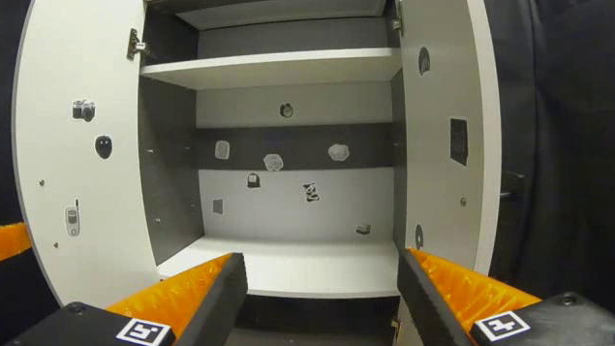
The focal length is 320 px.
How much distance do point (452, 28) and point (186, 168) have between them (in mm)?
663

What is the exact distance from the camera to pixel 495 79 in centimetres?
18.3

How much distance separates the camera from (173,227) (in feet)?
2.136

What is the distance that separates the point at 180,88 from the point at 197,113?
11.5cm

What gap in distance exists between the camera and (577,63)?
638 millimetres

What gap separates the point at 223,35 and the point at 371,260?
0.714 metres

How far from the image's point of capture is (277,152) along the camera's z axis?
30.51 inches

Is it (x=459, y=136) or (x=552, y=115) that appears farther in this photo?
(x=552, y=115)

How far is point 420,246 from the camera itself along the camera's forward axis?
0.384m

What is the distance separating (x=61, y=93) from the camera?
0.290 metres

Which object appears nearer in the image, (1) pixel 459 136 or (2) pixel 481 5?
(2) pixel 481 5

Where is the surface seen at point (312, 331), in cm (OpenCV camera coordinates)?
(0.8, 43.8, 65.9)

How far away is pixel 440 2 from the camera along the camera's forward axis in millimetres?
229

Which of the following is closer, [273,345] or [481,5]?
[481,5]

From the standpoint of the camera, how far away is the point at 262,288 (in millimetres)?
529

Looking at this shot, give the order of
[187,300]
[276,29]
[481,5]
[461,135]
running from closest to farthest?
[187,300] → [481,5] → [461,135] → [276,29]

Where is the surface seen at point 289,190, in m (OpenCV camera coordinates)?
(-0.047, 0.051, 0.789)

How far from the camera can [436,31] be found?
0.852 ft

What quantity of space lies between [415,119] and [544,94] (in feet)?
2.743

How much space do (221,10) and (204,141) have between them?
1.243 ft

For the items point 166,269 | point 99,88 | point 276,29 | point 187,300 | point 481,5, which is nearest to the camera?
point 187,300

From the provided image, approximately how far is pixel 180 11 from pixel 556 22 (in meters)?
1.158

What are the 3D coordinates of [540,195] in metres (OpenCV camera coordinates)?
(0.812, 0.135, 0.873)
